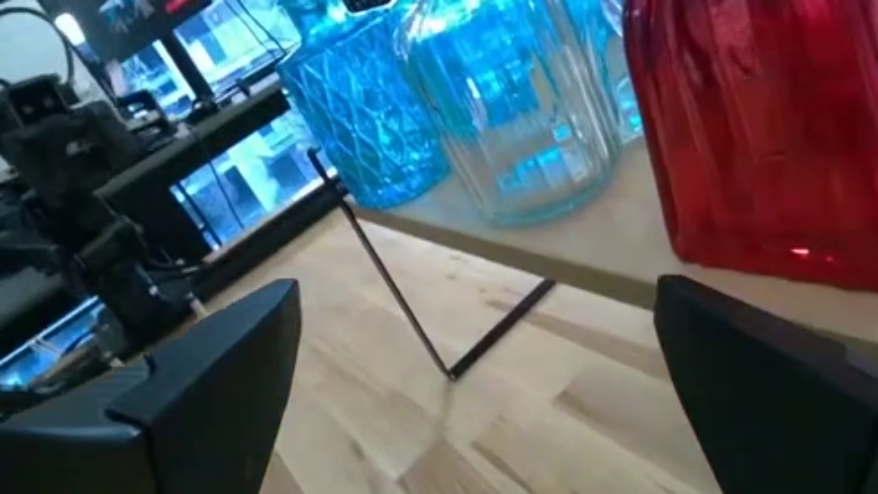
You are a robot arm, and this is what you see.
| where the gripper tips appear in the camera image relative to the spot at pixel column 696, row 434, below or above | above |
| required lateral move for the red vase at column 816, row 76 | right |
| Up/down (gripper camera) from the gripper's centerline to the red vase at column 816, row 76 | up |
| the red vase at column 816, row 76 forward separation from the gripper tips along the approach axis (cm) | 1.3 |
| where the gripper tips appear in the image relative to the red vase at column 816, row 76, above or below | below |
